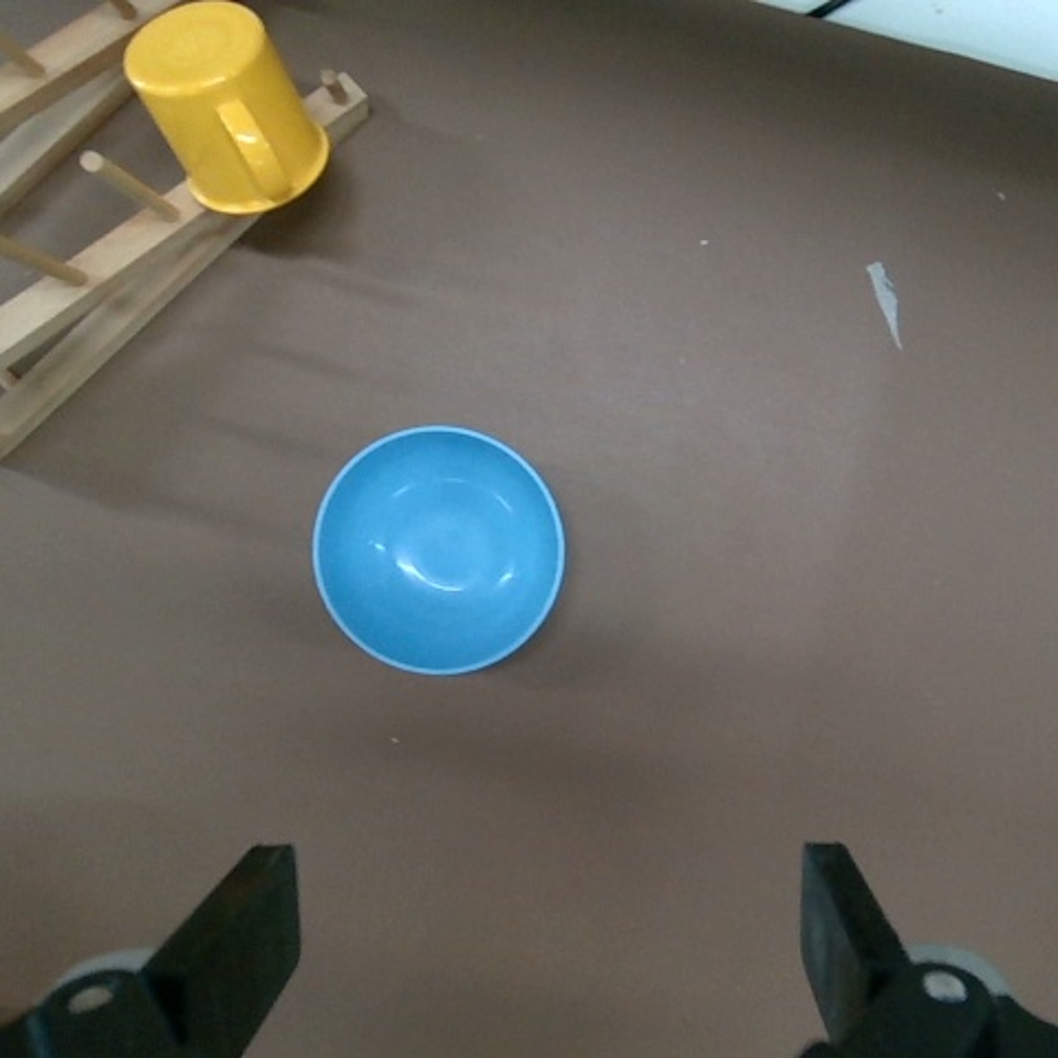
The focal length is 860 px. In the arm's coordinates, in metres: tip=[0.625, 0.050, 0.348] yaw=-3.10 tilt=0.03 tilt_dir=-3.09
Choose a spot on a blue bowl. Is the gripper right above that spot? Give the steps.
Blue bowl: at (439, 549)
Where the gripper would land: (571, 591)
Offset right in the image ≈ -0.075 m
Offset up in the image ≈ 0.029 m
Image right, in the arm's axes = (cos(yaw), sin(yaw)) = (cos(-3.10), sin(-3.10)) = (-0.999, -0.042)
Image up, in the arm's axes = (-sin(yaw), cos(yaw)) = (0.042, -0.999)
Move = offset right × image right + offset up × image up = -0.075 × (-0.999, -0.042) + 0.029 × (0.042, -0.999) = (0.076, -0.026) m
Target = tip + move = (0.625, 0.050) + (0.076, -0.026) = (0.701, 0.024) m
Distance to move = √(0.076² + (-0.026)²) = 0.080 m
Lined up (within 0.02 m)? 0.080 ≥ 0.02, so no
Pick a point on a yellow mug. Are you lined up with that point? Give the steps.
Yellow mug: at (232, 106)
Where the gripper would land: (571, 591)
Offset right in the image ≈ -0.146 m
Offset up in the image ≈ 0.242 m
Image right, in the arm's axes = (cos(yaw), sin(yaw)) = (cos(-3.10), sin(-3.10)) = (-0.999, -0.042)
Image up, in the arm's axes = (-sin(yaw), cos(yaw)) = (0.042, -0.999)
Move = offset right × image right + offset up × image up = -0.146 × (-0.999, -0.042) + 0.242 × (0.042, -0.999) = (0.156, -0.236) m
Target = tip + move = (0.625, 0.050) + (0.156, -0.236) = (0.781, -0.186) m
Distance to move = √(0.156² + (-0.236)²) = 0.283 m
Lined up (within 0.02 m)? 0.283 ≥ 0.02, so no
